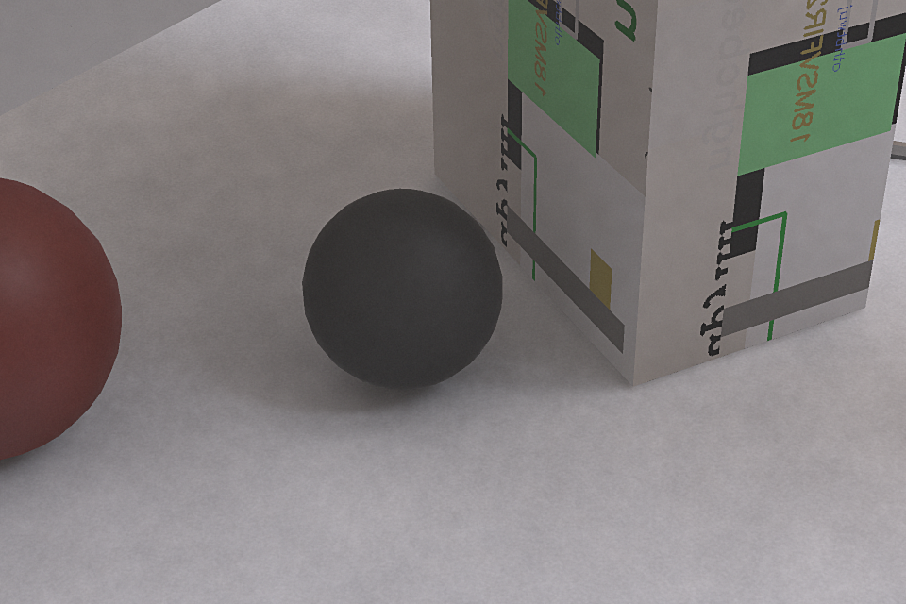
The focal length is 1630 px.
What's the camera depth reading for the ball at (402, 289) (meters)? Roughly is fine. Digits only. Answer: 0.33
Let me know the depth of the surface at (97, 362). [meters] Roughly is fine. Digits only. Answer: 0.32
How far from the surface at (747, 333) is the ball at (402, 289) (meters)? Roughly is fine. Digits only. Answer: 0.08
